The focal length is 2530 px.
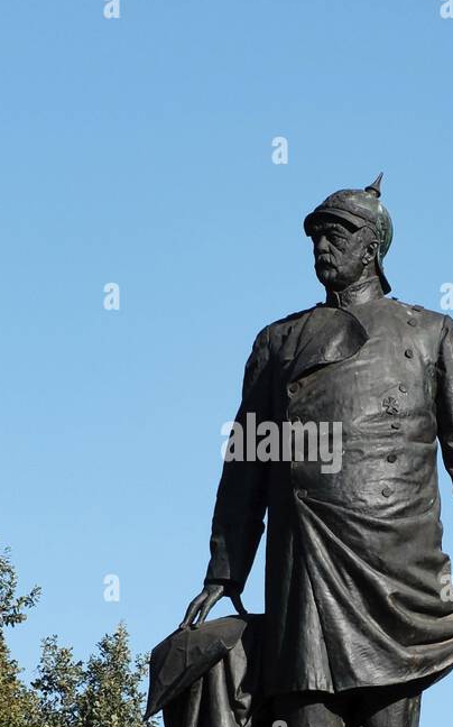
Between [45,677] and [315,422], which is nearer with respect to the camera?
[315,422]

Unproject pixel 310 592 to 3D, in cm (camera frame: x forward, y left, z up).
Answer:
(1268, -42, -115)

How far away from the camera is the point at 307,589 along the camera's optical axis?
1269 cm

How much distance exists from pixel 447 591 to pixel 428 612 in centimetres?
20

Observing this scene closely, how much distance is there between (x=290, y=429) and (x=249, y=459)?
0.37 metres

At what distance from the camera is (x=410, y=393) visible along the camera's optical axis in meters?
13.2

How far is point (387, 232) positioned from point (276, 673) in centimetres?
255

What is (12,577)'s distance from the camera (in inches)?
1651

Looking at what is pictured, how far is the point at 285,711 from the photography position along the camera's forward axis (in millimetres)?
12657

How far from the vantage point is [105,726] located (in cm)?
4251

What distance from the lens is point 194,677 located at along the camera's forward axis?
499 inches

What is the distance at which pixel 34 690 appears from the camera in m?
42.8

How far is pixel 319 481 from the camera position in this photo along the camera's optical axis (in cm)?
1292

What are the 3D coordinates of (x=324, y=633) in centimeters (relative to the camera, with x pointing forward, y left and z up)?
(1261, -49, -135)

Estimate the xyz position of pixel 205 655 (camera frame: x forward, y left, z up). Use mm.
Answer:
(12704, 105, -1472)

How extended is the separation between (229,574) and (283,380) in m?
1.07

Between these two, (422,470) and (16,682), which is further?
(16,682)

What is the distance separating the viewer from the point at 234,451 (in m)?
13.5

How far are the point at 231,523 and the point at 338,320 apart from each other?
1.22m

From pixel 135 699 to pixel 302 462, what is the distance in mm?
30126
